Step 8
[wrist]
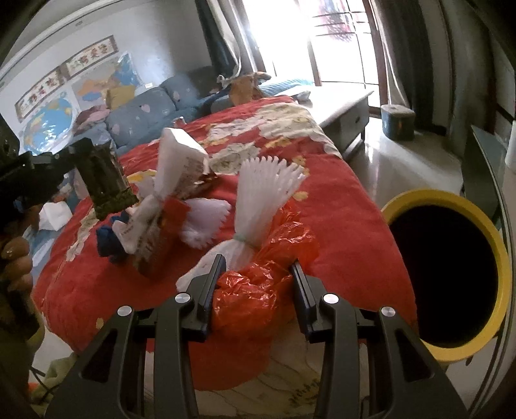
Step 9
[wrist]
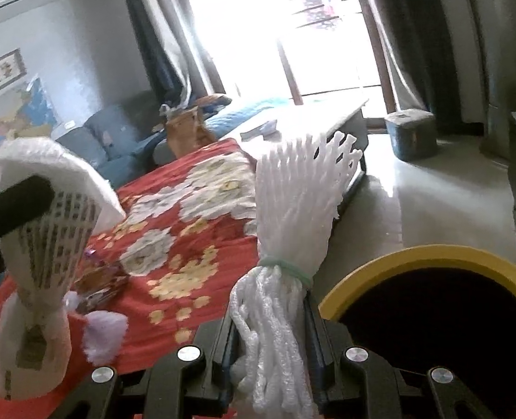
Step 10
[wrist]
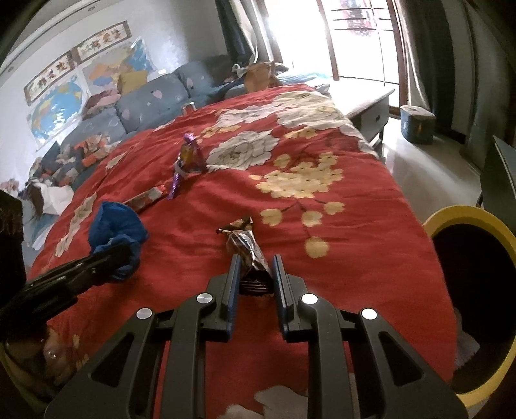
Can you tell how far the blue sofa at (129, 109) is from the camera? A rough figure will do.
1792 millimetres.
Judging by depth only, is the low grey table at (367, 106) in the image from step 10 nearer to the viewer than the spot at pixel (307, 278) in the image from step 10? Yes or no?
No.
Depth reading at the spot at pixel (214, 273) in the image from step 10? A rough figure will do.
141 millimetres.
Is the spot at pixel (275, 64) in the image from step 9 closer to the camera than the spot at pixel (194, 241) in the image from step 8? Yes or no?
No.
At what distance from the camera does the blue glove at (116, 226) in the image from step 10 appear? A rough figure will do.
146 millimetres.
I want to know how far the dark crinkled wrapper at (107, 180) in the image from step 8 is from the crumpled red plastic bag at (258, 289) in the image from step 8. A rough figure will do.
167 millimetres.
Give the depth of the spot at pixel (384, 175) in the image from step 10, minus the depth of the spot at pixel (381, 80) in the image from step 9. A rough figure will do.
-1670 millimetres.
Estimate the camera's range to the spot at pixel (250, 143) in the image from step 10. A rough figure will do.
274 millimetres.
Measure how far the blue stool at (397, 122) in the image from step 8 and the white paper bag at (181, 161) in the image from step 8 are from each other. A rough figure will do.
1628 millimetres.
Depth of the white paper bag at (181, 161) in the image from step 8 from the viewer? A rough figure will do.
195 millimetres.
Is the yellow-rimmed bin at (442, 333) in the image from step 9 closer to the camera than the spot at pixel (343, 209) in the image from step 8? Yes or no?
No.
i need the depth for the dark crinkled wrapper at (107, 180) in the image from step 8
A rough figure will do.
147 millimetres.
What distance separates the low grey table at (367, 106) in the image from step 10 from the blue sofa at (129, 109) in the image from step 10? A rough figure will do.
2435 millimetres.
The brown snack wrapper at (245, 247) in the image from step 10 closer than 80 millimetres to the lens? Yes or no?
No.
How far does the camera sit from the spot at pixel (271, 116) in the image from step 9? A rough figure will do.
1503 millimetres.
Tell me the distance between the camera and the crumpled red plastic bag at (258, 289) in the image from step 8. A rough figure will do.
93 millimetres.
